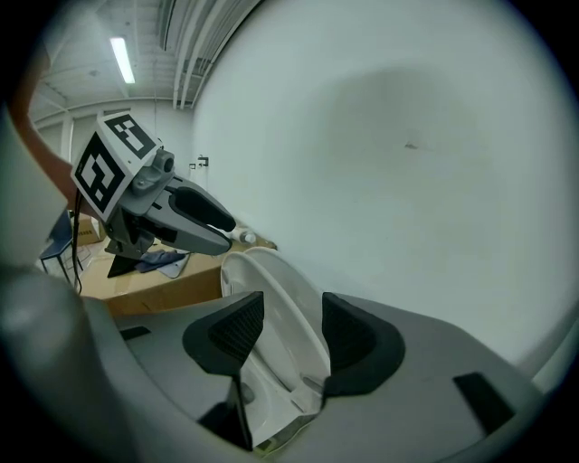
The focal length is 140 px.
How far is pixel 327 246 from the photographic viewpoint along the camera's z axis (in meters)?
0.397

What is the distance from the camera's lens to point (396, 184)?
0.243 m

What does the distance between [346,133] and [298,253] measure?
40.6 centimetres

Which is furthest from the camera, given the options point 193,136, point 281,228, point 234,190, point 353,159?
point 193,136

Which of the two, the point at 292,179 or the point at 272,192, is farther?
the point at 272,192

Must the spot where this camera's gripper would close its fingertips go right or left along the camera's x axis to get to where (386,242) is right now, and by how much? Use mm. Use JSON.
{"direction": "right", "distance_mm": 229}

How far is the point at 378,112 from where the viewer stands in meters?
0.227

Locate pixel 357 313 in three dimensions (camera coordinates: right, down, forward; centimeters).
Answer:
(3.6, 4.5, 6.2)

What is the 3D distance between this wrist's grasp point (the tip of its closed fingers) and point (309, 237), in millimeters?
343

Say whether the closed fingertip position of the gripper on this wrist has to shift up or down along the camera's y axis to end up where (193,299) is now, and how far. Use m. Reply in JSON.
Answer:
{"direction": "down", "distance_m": 0.196}

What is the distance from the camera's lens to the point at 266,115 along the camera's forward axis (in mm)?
500

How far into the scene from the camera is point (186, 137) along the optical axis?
7.515 ft

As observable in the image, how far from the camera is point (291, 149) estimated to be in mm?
435

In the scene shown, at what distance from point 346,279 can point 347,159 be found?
1.076 ft

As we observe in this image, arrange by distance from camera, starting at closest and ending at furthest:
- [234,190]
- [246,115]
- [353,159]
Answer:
[353,159] < [246,115] < [234,190]

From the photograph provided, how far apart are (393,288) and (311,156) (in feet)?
1.390

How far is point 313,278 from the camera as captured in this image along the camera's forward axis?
454mm

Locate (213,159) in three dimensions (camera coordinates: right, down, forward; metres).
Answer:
(-0.734, -0.663, 1.133)

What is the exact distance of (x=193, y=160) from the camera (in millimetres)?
2118

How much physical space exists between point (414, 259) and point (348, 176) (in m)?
0.249

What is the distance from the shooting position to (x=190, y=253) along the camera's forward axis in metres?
0.477

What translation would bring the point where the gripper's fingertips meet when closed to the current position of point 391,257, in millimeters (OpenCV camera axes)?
(240, 13, 166)

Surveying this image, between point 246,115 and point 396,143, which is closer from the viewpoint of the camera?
point 396,143

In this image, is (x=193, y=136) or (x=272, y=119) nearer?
(x=272, y=119)

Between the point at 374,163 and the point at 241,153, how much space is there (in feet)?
2.317

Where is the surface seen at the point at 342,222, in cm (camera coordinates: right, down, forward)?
(13.8, -1.8, 35.2)

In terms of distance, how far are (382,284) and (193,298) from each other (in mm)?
588
